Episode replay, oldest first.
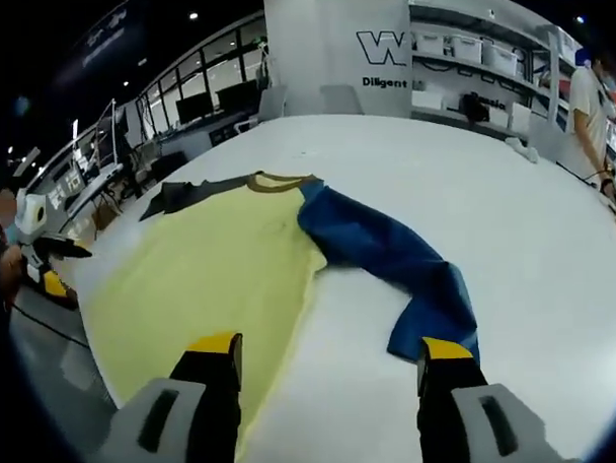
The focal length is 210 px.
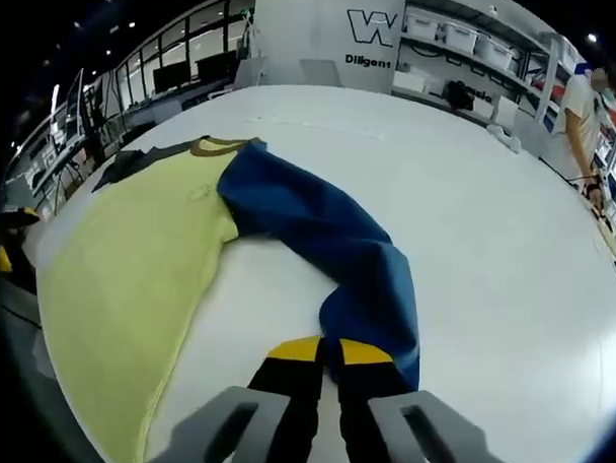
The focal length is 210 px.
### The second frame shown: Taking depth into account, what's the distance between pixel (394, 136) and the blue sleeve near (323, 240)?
Roughly 12.4 inches.

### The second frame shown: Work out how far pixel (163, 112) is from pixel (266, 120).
83.9 inches

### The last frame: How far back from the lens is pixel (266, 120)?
Maybe 16.6 inches.

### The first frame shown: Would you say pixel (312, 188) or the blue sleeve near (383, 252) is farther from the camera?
Looks like pixel (312, 188).

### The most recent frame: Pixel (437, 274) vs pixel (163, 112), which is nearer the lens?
Pretty sure it's pixel (437, 274).

